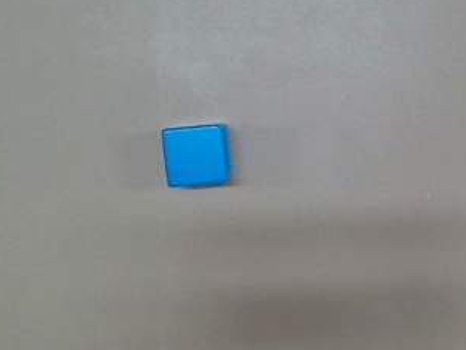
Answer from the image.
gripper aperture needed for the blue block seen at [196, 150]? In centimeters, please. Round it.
Roughly 6 centimeters.
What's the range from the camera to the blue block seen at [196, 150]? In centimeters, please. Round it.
Roughly 51 centimeters.
